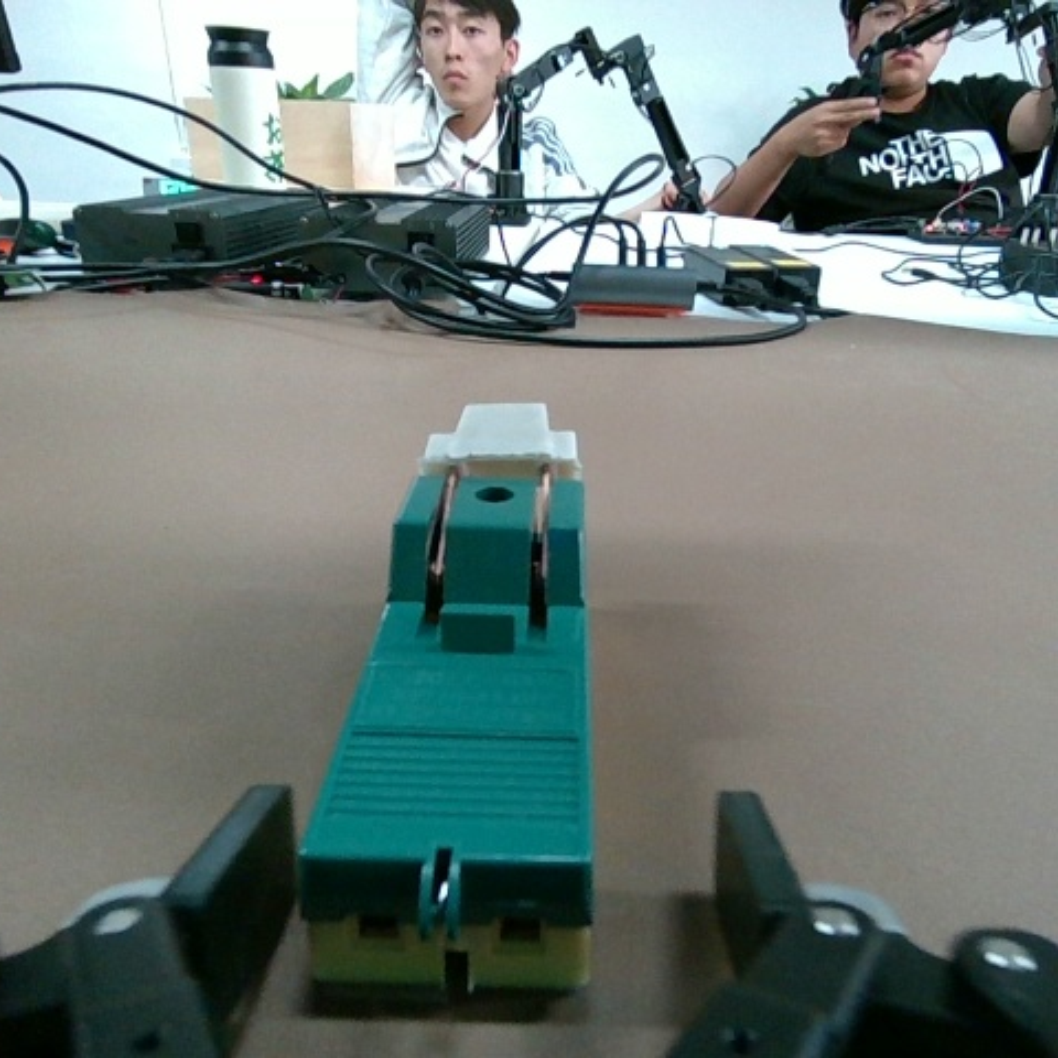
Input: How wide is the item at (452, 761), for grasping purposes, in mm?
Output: 42
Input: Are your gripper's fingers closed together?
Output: No, the fingers are spread apart.
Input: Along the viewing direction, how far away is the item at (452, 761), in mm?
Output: 139
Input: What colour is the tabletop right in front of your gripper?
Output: The tabletop is brown.
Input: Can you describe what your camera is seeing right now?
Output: A green device with two copper-coloured strips and a whitish end sits on a brown surface between my gripper's dark fingers, with tangled black cables, electronics, robot arms and two people in the background.
